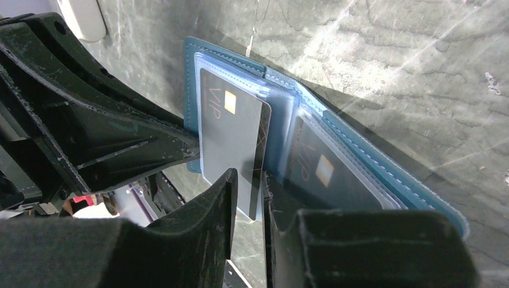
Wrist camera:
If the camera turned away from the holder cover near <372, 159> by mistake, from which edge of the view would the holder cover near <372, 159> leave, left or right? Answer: right
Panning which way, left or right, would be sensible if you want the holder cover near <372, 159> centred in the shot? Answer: right
